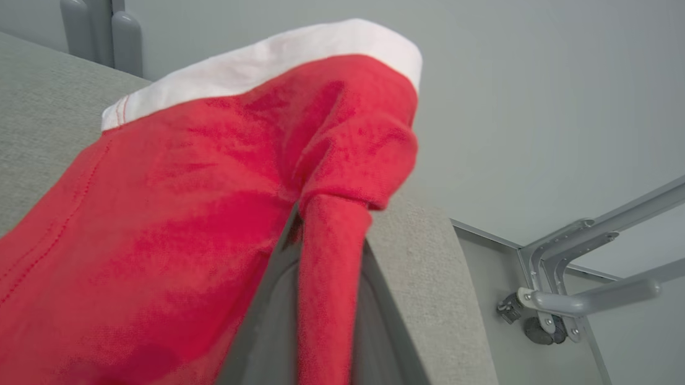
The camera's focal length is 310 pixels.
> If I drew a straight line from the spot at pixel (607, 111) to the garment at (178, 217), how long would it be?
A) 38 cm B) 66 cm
B
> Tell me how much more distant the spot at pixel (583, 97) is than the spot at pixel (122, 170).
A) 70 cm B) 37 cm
B
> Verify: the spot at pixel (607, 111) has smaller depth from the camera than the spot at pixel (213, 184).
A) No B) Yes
A
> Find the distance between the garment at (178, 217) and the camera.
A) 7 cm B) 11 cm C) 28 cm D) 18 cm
B
